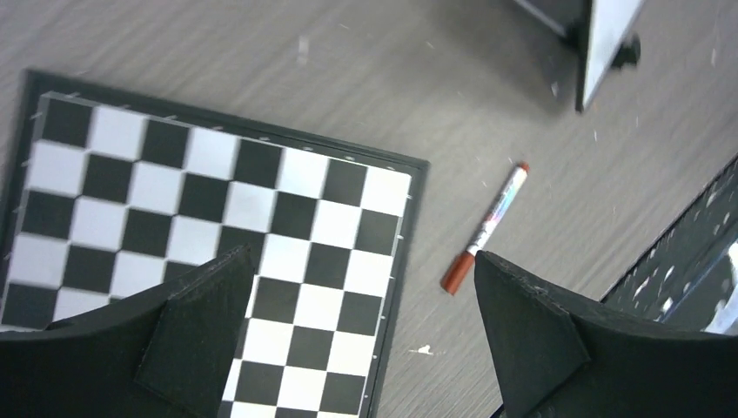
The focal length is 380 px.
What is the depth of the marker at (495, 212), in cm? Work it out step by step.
Physical span ≈ 14.2 cm
Opposite edges: (446, 290), (526, 163)
Span in the image = √((526 - 446)² + (290 - 163)²) = 150 px
Distance = focal length · physical span / span in the image = 380 · 14.2 / 150 = 36.0 cm
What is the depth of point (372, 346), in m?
0.33
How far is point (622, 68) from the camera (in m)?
0.36
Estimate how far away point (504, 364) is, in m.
0.12
